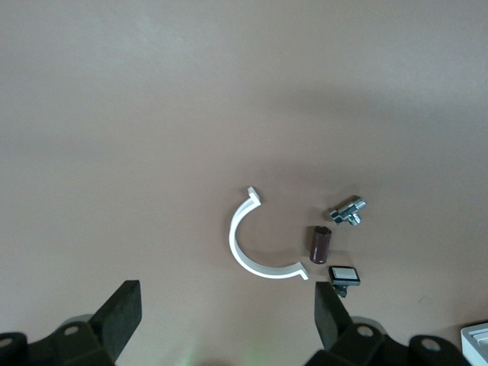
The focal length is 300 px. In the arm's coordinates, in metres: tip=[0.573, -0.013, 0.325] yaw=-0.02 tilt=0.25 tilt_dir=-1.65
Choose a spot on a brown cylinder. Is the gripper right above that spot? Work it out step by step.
Brown cylinder: at (322, 234)
Going straight down, the gripper lands at: (242, 157)
Offset right in the picture ≈ 0.134 m
Offset up in the picture ≈ -0.131 m
Picture right, in the arm's axes = (cos(yaw), sin(yaw)) = (cos(-0.02), sin(-0.02)) = (1.000, -0.020)
Picture up, in the arm's axes = (-sin(yaw), cos(yaw)) = (0.020, 1.000)
Move = offset right * picture right + offset up * picture up = 0.134 * (1.000, -0.020) + (-0.131) * (0.020, 1.000) = (0.131, -0.134) m
Goal = tip + move = (0.573, -0.013) + (0.131, -0.134) = (0.704, -0.147) m
Length of the move = sqrt(0.131^2 + (-0.134)^2) = 0.187 m
Lined up (within 0.02 m)? 0.187 >= 0.02, so no
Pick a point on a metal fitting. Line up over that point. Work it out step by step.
Metal fitting: at (348, 211)
Going straight down, the gripper lands at: (242, 157)
Offset right in the picture ≈ 0.173 m
Offset up in the picture ≈ -0.089 m
Picture right, in the arm's axes = (cos(yaw), sin(yaw)) = (cos(-0.02), sin(-0.02)) = (1.000, -0.020)
Picture up, in the arm's axes = (-sin(yaw), cos(yaw)) = (0.020, 1.000)
Move = offset right * picture right + offset up * picture up = 0.173 * (1.000, -0.020) + (-0.089) * (0.020, 1.000) = (0.171, -0.092) m
Goal = tip + move = (0.573, -0.013) + (0.171, -0.092) = (0.744, -0.105) m
Length of the move = sqrt(0.171^2 + (-0.092)^2) = 0.194 m
Lined up to begin with (within 0.02 m)? 0.194 >= 0.02, so no
